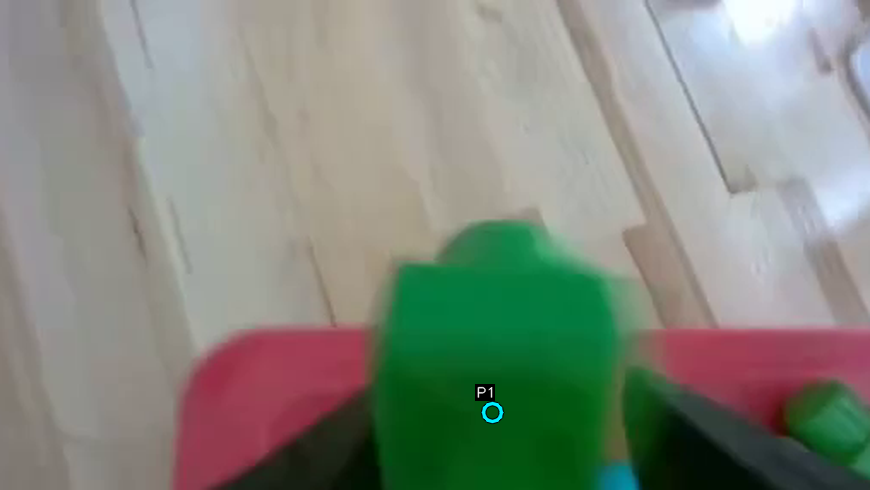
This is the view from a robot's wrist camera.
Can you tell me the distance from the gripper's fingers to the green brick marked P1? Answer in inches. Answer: 1.3 in.
